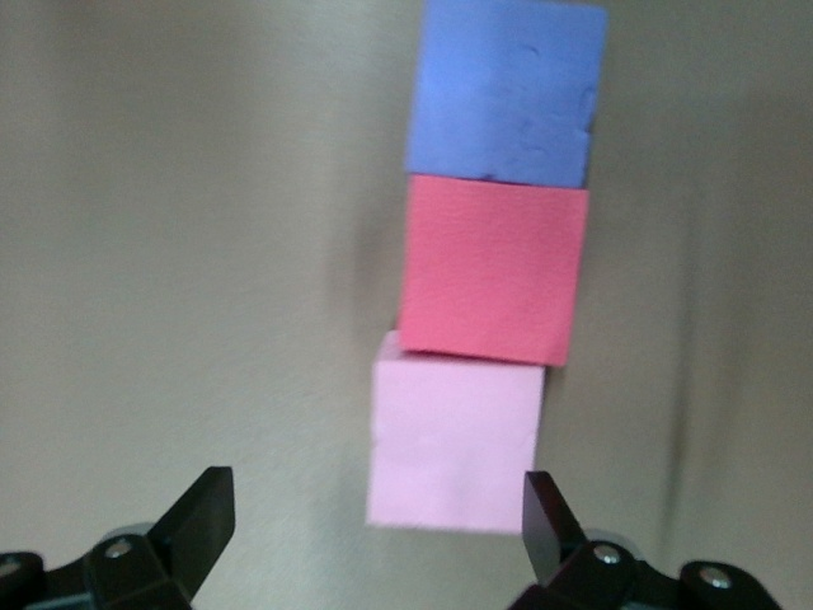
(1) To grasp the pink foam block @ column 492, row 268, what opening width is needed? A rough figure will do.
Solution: Approximately 6 centimetres
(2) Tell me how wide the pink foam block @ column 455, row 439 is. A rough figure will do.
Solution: Approximately 6 centimetres
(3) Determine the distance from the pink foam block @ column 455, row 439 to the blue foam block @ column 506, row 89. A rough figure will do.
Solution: Approximately 12 centimetres
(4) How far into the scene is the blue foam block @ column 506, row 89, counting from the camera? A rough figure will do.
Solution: Approximately 16 centimetres
